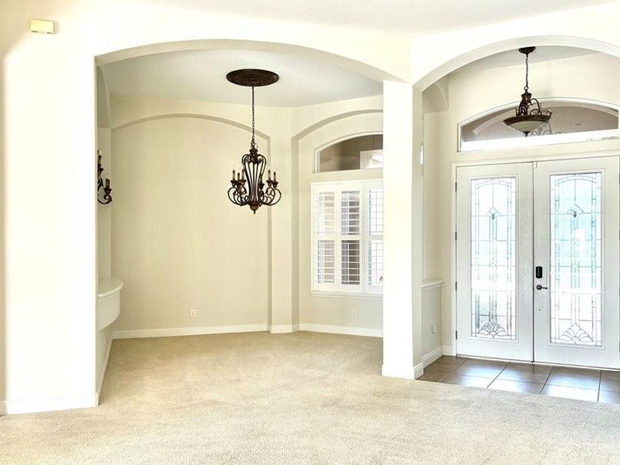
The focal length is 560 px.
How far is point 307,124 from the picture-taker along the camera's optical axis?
730 cm

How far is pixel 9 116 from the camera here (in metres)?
3.97

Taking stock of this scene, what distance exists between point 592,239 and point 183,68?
443 centimetres

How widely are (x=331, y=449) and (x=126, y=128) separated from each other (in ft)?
16.9

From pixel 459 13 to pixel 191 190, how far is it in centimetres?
415

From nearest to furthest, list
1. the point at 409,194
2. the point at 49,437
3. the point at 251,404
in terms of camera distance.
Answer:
the point at 49,437, the point at 251,404, the point at 409,194

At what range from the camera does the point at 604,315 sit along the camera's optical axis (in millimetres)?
5497

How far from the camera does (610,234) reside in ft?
17.9

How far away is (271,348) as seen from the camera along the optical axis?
6378 mm

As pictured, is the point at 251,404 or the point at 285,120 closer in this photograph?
the point at 251,404

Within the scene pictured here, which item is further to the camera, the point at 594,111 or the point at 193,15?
the point at 594,111

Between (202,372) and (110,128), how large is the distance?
3.26 meters

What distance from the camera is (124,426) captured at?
3714 millimetres

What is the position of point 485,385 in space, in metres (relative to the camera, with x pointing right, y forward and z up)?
(1.52, 4.84, -1.33)

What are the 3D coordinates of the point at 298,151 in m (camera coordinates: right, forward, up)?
(-0.15, 7.60, 1.10)

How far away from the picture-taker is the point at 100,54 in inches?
165

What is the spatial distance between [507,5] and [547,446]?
3100mm

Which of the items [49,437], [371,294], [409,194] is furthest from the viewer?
[371,294]

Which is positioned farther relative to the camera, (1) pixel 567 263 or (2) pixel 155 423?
(1) pixel 567 263

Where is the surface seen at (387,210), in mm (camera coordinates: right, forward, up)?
(712, 5146, 197)

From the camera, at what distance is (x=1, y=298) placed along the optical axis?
3.93 meters

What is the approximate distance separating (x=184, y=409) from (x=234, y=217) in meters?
3.67

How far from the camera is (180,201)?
7242mm
